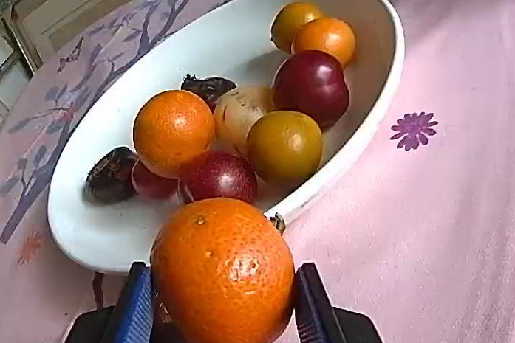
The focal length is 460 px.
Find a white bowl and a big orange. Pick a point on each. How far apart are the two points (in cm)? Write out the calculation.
White bowl: at (228, 42), depth ≈ 36.6 cm
Big orange: at (220, 262), depth ≈ 11.0 cm
Gap across the image ≈ 12.2 cm
Depth gap = 36.6 − 11.0 = 25.6 cm
Distance = √(gap across the image² + depth gap²) = √(12.2² + 25.6²) = 28.4 cm
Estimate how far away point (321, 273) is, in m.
0.194
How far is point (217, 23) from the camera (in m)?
0.375
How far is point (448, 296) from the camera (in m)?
0.153
